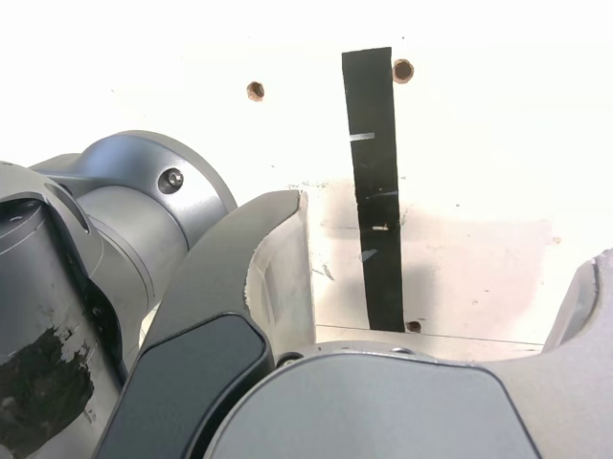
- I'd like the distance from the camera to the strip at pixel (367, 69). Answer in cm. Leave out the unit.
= 15.4
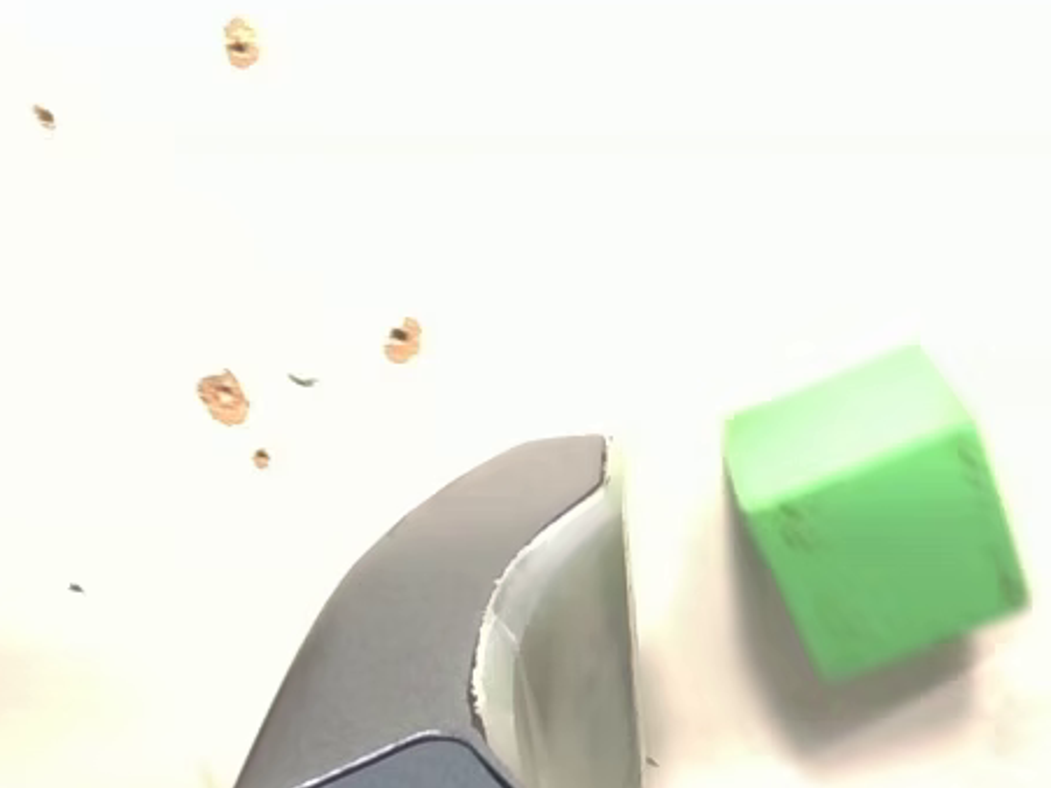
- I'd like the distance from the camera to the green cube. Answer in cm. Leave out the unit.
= 14.9
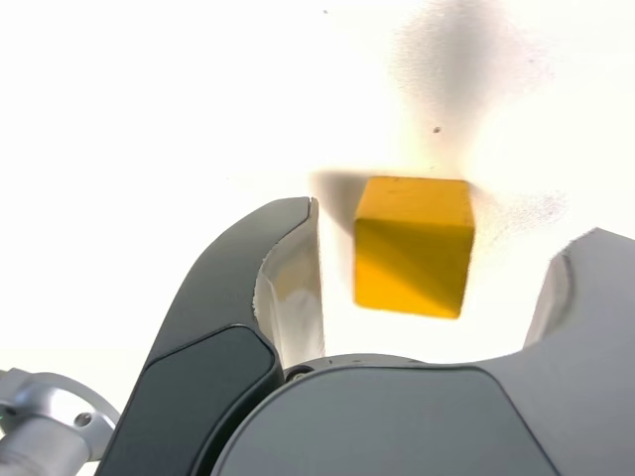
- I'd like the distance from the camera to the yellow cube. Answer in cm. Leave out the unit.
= 12.5
